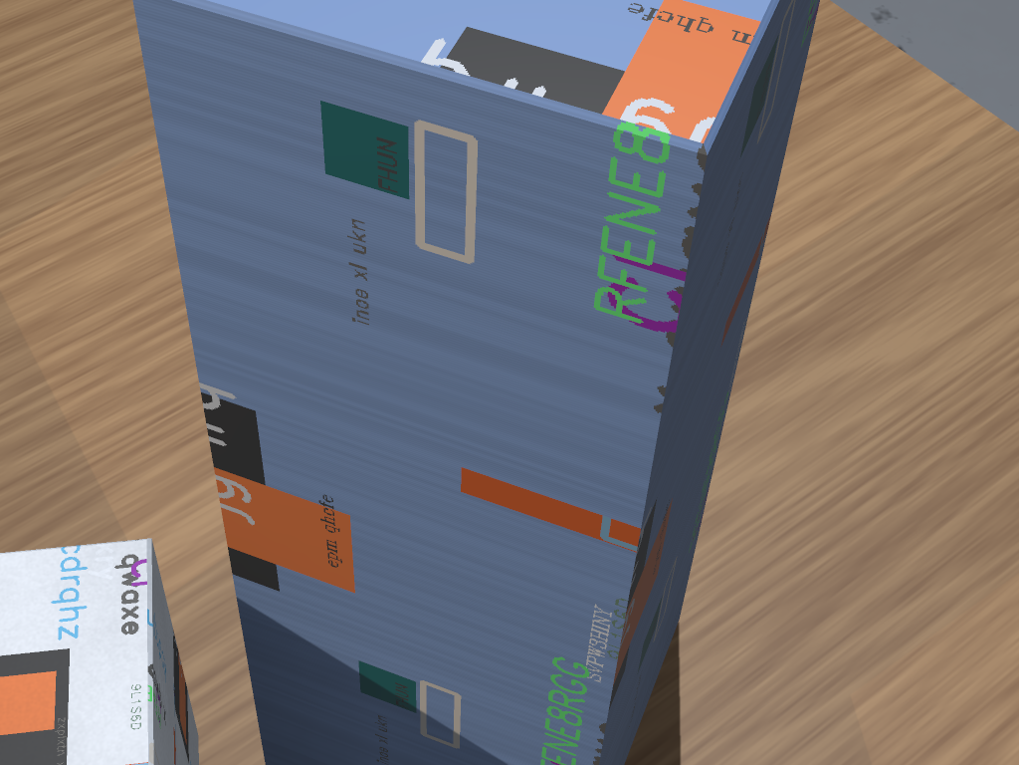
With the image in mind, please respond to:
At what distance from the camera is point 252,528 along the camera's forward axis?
280 millimetres

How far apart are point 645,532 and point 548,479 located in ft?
0.062

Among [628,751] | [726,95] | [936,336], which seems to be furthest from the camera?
[936,336]

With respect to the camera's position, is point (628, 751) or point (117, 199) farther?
point (117, 199)

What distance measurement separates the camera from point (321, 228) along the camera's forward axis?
214 millimetres

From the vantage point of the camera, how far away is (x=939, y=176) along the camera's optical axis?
1.592 feet

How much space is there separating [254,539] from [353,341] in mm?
66

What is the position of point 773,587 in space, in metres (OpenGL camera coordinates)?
(0.064, -0.049, -0.391)

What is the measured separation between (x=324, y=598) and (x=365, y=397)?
0.063 meters

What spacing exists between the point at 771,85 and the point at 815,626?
19.6 cm

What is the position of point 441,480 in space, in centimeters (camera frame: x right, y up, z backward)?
(-1.0, -1.5, -24.7)

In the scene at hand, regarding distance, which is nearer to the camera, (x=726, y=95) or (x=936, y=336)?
(x=726, y=95)

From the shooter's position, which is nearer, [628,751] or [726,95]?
[726,95]

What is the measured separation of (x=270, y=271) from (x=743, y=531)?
8.06 inches

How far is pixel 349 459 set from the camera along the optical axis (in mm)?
253

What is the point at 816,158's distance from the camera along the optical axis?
488 mm

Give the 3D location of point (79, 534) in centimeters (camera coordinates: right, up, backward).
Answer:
(-10.4, -3.7, -39.3)

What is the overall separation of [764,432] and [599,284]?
22.7 centimetres

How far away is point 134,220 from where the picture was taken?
46.1cm

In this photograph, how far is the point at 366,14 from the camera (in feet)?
0.631

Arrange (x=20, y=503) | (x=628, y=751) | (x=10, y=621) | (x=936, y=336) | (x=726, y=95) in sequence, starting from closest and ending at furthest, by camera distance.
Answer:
(x=726, y=95)
(x=10, y=621)
(x=628, y=751)
(x=20, y=503)
(x=936, y=336)

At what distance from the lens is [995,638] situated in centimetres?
38.4

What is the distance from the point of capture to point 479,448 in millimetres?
237
